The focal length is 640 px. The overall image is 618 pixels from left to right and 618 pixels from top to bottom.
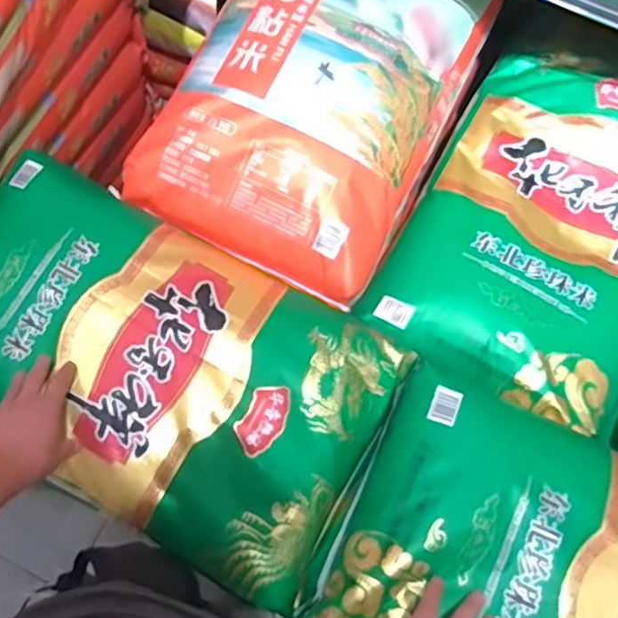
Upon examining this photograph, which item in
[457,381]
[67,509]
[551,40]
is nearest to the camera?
[457,381]

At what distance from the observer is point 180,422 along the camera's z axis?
2.480 ft

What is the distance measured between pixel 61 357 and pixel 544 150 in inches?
28.97

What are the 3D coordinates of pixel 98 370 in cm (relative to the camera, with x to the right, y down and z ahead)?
(-25.9, 7.6, 76.5)

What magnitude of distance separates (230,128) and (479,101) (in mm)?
411

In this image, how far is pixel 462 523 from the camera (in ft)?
2.379

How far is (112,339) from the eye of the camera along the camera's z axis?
777 millimetres

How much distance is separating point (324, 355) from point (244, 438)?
0.144m

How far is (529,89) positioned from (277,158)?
0.419 metres

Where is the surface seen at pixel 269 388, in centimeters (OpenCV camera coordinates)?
(-5.0, 9.8, 77.7)

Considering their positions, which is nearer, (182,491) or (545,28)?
(182,491)

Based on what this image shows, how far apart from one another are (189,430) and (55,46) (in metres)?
0.641

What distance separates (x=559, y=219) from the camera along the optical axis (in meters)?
0.931

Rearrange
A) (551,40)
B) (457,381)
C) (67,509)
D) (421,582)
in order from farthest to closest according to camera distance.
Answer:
1. (67,509)
2. (551,40)
3. (457,381)
4. (421,582)

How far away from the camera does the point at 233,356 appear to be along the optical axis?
0.786 meters

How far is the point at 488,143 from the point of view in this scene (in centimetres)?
96.4

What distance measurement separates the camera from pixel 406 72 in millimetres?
891

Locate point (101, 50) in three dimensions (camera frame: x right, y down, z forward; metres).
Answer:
(-0.360, -0.445, 1.096)

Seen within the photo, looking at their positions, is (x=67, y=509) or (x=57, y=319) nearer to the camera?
(x=57, y=319)

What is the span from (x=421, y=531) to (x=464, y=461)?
0.096 metres

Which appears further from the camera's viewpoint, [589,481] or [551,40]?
[551,40]

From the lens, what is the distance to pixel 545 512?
737 mm

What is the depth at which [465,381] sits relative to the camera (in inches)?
33.10
